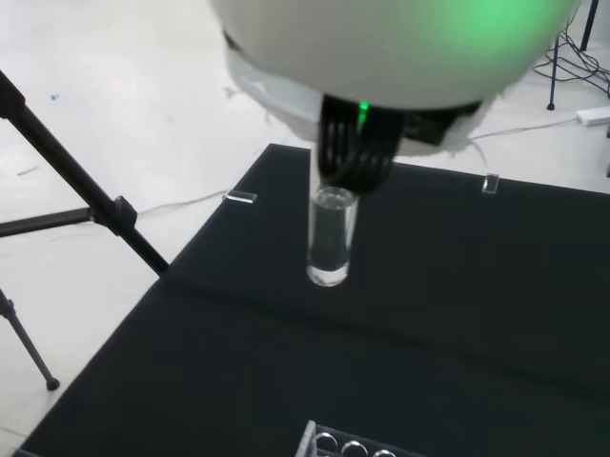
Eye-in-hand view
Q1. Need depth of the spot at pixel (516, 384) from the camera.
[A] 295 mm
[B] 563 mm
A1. B

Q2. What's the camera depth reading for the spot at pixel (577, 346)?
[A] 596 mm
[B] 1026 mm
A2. A

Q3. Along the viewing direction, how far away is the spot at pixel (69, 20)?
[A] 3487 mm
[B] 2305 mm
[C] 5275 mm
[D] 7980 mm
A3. A

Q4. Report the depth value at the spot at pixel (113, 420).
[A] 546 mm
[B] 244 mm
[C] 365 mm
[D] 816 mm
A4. A

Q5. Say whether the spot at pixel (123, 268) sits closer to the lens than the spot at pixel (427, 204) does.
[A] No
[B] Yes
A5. A

